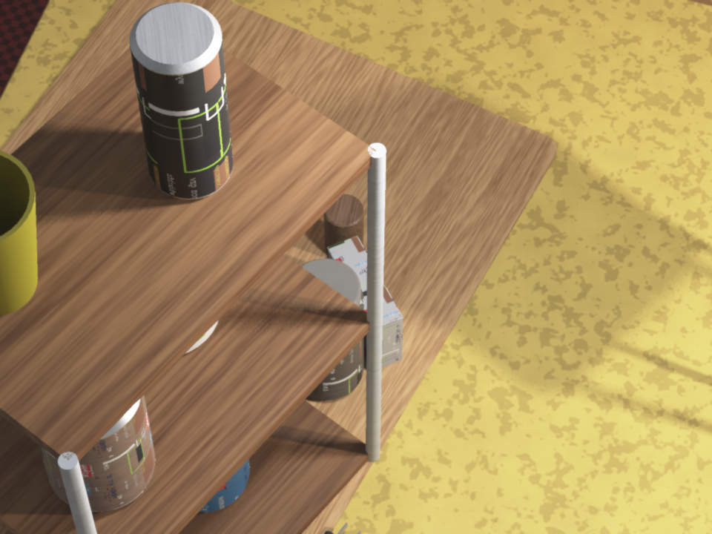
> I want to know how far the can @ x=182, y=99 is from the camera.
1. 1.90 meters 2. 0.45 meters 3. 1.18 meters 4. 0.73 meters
3
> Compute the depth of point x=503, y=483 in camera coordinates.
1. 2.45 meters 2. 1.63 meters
2
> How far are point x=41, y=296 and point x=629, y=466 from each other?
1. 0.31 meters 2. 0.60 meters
2
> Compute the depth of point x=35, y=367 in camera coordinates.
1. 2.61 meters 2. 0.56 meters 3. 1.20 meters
3
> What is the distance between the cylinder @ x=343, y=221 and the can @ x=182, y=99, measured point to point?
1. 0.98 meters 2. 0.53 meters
2
